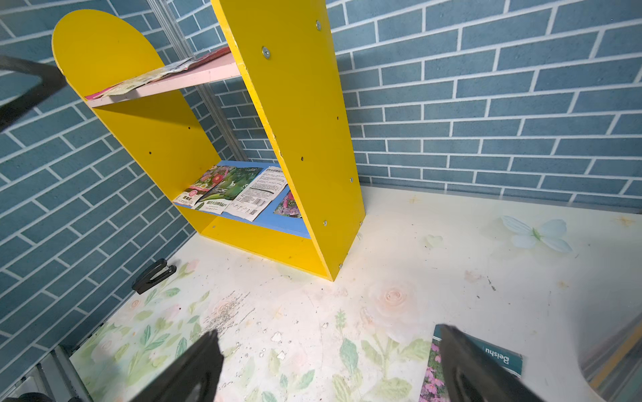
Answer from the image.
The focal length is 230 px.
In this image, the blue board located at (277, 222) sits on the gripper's left.
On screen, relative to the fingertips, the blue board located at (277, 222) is higher.
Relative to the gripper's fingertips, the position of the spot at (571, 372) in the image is lower.
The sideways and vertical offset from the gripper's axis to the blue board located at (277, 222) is 9.8 cm left and 14.2 cm down.
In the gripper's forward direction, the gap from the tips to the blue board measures 33.7 cm.
